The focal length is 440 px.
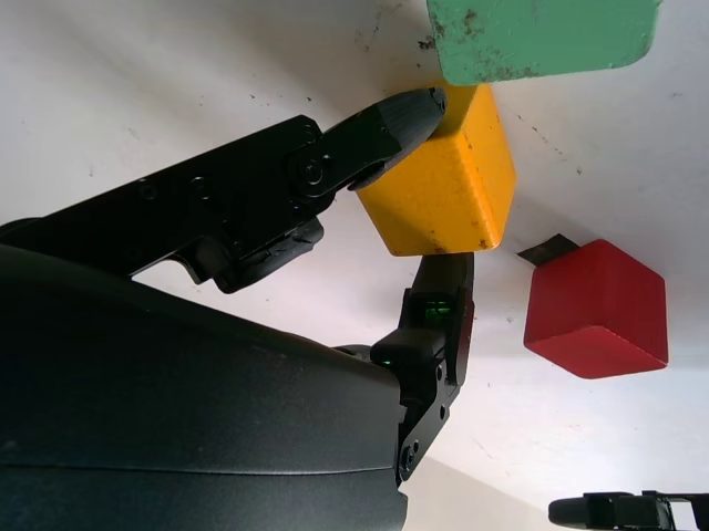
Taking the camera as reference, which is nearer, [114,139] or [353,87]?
[353,87]

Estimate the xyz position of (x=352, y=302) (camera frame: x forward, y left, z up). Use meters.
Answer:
(0.363, 0.009, -0.030)

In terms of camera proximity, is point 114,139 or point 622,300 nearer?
point 622,300

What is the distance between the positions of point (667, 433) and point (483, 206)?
35.7 cm

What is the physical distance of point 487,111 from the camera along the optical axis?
156 millimetres

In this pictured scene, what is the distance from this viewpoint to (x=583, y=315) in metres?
0.196

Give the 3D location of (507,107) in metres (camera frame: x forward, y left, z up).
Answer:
(0.169, -0.056, 0.062)

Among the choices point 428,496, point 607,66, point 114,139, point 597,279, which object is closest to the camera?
point 607,66

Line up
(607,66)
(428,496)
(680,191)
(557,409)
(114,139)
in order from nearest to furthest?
(607,66), (680,191), (114,139), (557,409), (428,496)

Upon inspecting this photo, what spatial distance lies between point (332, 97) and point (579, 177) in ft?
0.368

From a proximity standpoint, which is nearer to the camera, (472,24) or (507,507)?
(472,24)

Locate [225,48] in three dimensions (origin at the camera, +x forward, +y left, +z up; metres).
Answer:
(0.188, 0.060, 0.095)

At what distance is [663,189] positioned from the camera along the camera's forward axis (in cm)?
17.6

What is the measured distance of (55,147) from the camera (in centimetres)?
30.2

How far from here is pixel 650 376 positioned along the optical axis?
30.4cm

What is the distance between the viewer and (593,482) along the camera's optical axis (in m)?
0.566

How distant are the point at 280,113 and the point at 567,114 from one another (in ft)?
0.416

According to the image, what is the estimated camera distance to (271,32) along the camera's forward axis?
17.4cm

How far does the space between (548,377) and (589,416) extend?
0.263 ft

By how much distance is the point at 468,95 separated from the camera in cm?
14.3

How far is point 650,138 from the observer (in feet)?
0.525

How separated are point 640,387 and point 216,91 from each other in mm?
348

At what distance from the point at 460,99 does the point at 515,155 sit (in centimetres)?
5.6
